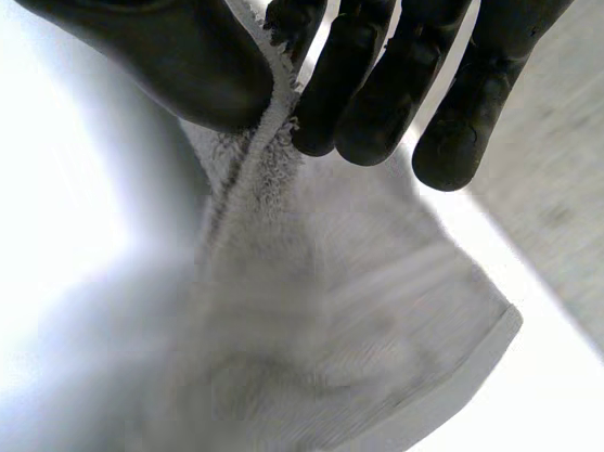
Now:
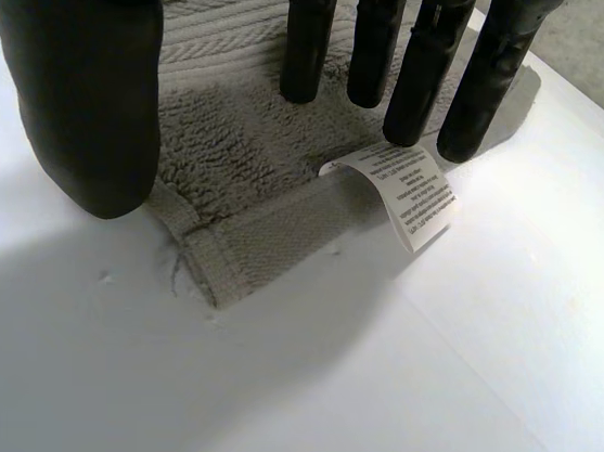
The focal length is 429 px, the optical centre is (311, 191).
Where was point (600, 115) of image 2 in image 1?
[576, 347]
